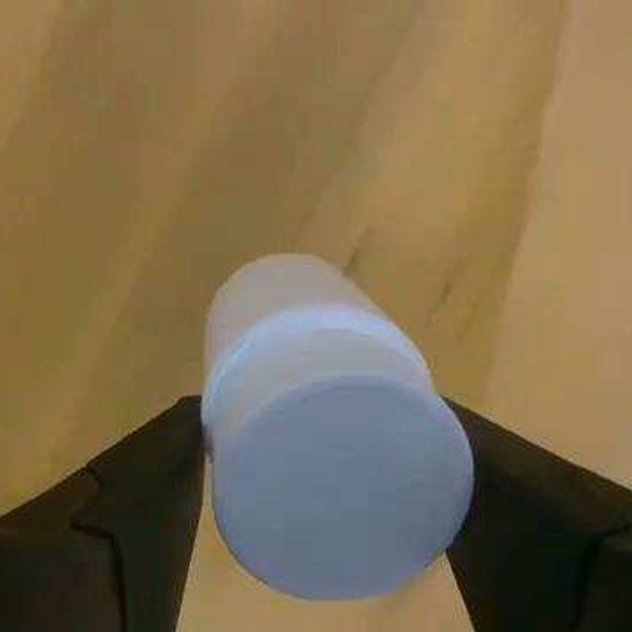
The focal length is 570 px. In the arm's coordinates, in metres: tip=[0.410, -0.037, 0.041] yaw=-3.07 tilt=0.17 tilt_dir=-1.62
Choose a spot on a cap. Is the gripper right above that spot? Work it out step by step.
Cap: pixel (229, 380)
Where the gripper would land: (314, 415)
Error right in the picture ≈ -0.015 m
Error up in the picture ≈ 0.013 m
Picture right, in the arm's axes = (cos(yaw), sin(yaw)) = (cos(-3.07), sin(-3.07)) = (-0.997, -0.072)
Picture up, in the arm's axes = (-sin(yaw), cos(yaw)) = (0.072, -0.997)
Move = error right × picture right + error up × picture up = -0.015 × (-0.997, -0.072) + 0.013 × (0.072, -0.997) = (0.016, -0.012) m
Goal = tip + move = (0.410, -0.037) + (0.016, -0.012) = (0.426, -0.049) m
Distance to move = √(0.016² + (-0.012)²) = 0.02000 m
Lined up (within 0.02 m)? 0.02000 ≥ 0.02, so no
